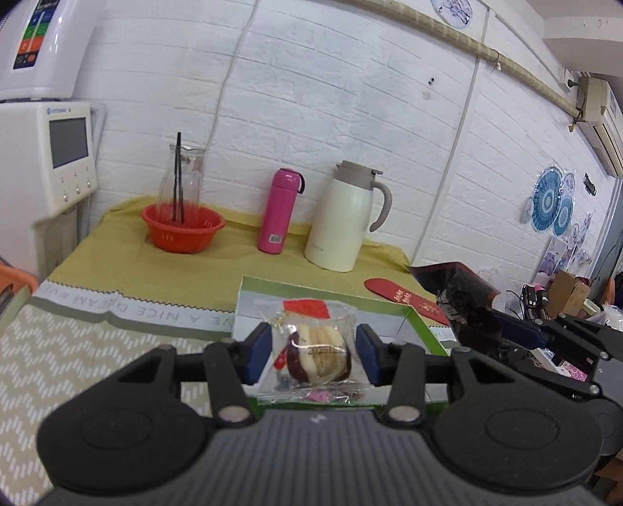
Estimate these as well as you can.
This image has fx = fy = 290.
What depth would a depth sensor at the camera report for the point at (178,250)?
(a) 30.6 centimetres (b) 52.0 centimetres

b

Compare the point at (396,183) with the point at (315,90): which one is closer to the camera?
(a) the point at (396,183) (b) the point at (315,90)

b

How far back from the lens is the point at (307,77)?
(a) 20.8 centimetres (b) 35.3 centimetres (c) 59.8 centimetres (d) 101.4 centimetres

c

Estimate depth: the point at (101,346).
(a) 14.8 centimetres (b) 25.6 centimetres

b

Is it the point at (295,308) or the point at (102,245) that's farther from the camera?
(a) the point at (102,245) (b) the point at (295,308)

a

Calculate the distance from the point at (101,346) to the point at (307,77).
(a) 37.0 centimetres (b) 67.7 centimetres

b

